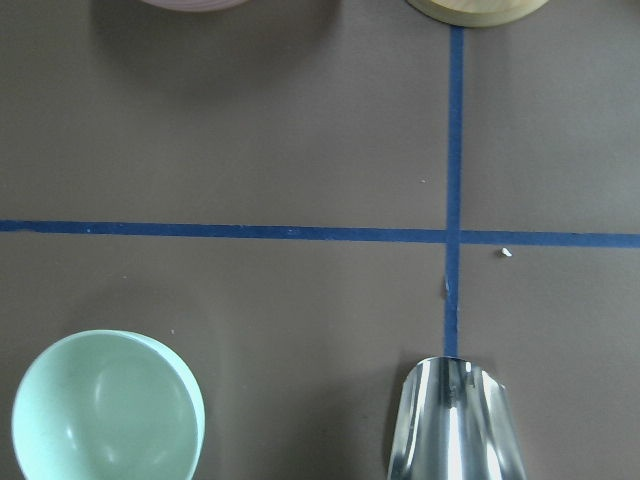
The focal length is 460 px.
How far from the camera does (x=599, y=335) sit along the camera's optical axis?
0.336m

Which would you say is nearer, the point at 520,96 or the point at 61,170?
the point at 520,96

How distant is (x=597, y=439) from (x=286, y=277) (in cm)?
25.7

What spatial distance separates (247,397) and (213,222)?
0.139 meters

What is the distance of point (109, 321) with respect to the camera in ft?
1.221

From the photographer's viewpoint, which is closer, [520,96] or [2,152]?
[520,96]

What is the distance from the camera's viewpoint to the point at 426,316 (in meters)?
0.348

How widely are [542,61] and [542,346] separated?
0.693 feet

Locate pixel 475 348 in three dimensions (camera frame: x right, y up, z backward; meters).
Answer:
(0.115, -0.082, -0.344)

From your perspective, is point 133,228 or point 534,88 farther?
point 133,228

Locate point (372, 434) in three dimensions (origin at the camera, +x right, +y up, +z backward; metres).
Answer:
(0.039, -0.149, -0.350)

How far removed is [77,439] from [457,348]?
29.7cm

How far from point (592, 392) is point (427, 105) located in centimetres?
24.4

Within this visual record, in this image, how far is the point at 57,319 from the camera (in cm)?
37.6

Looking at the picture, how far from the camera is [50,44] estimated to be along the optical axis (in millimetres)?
380

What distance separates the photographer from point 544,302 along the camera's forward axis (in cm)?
34.0

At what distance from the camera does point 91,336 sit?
1.079ft

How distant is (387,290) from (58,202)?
0.275 metres

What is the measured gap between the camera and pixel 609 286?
0.336 metres

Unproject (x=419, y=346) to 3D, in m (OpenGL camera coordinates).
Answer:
(0.074, -0.081, -0.348)

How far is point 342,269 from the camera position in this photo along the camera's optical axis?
35.5 cm
